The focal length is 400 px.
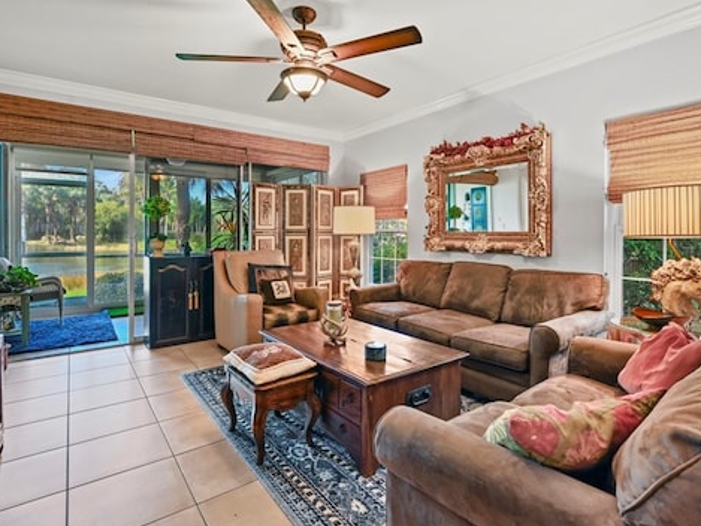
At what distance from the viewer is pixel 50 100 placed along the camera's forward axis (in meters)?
3.74

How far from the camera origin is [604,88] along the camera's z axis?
3.00 metres

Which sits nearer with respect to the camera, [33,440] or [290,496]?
[290,496]

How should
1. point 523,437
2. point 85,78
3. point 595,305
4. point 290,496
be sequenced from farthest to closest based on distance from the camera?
point 85,78 → point 595,305 → point 290,496 → point 523,437

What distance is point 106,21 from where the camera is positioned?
265 cm

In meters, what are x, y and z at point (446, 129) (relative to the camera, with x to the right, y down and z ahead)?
(1.03, -1.44, 4.24)

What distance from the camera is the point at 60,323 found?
5.29 m

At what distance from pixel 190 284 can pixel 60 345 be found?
4.79 ft

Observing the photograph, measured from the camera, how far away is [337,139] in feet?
18.6

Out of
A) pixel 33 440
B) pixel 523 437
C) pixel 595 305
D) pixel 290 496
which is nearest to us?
pixel 523 437

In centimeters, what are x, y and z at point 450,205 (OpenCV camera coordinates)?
(106, -62, 423)

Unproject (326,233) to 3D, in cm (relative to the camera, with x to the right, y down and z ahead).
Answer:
(-32, -39, 527)

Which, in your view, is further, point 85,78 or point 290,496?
point 85,78

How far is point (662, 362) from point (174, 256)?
13.9 ft

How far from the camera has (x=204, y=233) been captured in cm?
524

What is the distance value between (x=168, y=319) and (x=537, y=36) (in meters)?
4.21

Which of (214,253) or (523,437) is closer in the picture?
(523,437)

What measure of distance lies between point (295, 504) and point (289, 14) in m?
2.77

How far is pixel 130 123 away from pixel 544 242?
13.8 feet

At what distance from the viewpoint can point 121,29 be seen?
2.75 m

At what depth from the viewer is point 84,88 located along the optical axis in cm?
385

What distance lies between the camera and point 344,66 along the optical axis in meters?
3.41

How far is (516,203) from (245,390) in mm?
2831
